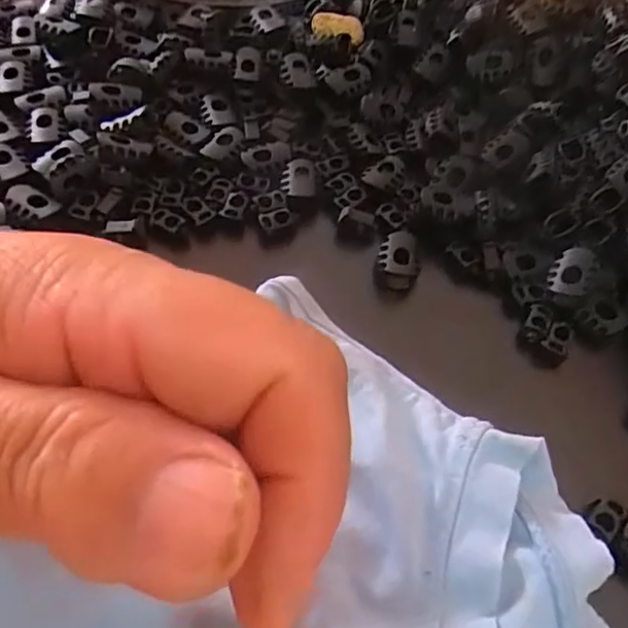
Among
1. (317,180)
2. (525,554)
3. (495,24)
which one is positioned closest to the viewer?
(525,554)

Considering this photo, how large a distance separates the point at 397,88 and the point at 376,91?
13 mm

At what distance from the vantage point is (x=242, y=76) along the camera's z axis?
27.0 centimetres

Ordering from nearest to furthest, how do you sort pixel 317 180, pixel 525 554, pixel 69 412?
1. pixel 69 412
2. pixel 525 554
3. pixel 317 180

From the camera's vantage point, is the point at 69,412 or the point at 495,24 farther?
the point at 495,24

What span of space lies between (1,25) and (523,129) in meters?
0.252

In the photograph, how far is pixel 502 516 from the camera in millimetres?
170

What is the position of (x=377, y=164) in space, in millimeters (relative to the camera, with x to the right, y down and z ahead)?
(27, -64, 257)

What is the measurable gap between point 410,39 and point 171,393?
10.27 inches

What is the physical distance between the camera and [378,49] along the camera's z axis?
0.285 metres

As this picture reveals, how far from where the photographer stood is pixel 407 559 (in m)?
0.168

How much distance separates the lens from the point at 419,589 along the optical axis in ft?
0.543

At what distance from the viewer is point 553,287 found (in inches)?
8.82

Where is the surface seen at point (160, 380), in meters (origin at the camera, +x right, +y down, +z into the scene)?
(-0.022, 0.010, 0.083)

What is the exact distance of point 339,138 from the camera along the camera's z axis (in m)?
0.263

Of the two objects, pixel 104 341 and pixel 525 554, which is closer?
pixel 104 341

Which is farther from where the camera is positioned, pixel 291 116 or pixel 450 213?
pixel 291 116

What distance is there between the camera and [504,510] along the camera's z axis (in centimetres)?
17.0

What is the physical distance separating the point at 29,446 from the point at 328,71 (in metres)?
0.242

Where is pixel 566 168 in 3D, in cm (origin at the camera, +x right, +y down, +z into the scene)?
(10.7, -6.1, 25.3)

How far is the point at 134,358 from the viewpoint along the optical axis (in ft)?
0.271

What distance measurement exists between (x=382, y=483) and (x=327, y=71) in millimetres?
193

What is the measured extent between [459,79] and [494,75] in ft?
0.055
